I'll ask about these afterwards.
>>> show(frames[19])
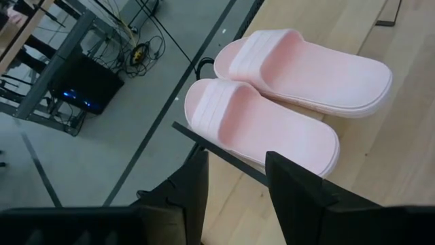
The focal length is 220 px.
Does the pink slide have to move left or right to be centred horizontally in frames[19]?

left

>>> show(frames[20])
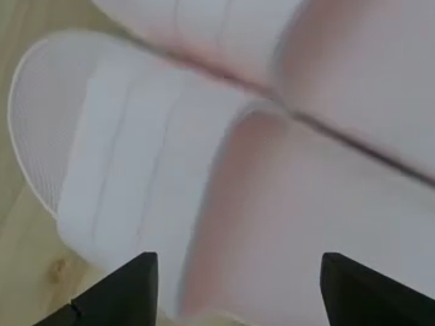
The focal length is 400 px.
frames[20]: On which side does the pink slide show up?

right

